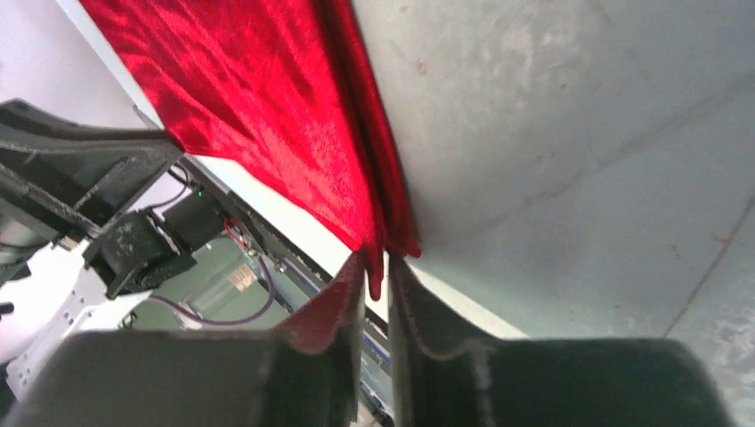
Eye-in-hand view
the red cloth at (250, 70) offset from gripper (L/R): Left 4cm
approach-axis distance from fingertips to the red cloth: 4cm
